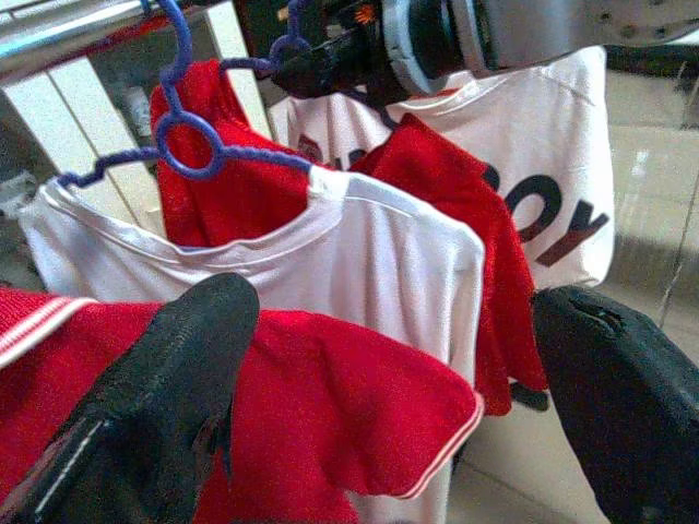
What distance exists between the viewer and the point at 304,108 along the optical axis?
1.601 ft

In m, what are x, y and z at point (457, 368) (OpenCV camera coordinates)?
(0.075, 0.078, 0.321)

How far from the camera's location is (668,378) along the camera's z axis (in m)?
0.06

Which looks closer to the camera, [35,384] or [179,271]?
[35,384]

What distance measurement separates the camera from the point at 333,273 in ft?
0.93

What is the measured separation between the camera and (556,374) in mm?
89

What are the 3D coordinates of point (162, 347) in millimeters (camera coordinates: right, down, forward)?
(-29, 13, 67)

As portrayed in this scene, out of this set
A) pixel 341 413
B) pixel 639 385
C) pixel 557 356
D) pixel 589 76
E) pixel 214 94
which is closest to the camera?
pixel 639 385

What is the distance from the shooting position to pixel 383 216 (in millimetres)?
261

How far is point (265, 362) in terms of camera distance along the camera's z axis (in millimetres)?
217

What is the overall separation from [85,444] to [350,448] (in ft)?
0.75

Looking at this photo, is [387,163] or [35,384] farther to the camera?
[387,163]

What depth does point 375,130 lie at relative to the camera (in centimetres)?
48.1

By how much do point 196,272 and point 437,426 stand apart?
7.20 inches

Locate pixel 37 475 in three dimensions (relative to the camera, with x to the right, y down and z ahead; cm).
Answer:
(-3.6, 2.5, 5.1)

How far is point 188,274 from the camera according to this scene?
11.61 inches

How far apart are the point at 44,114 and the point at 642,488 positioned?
741 millimetres

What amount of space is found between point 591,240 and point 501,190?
0.11 metres

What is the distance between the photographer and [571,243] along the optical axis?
19.44 inches

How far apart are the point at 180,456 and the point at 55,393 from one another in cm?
14.8

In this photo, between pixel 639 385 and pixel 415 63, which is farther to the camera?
pixel 415 63

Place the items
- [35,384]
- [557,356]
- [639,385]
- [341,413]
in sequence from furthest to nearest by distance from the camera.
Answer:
[341,413] > [35,384] > [557,356] > [639,385]
